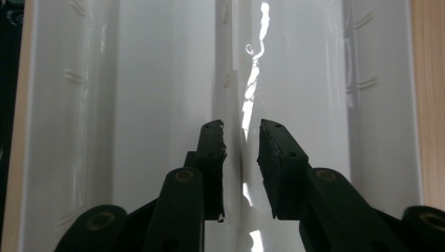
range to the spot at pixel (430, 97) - 259 mm
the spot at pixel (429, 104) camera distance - 258 mm
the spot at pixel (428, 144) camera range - 254 mm
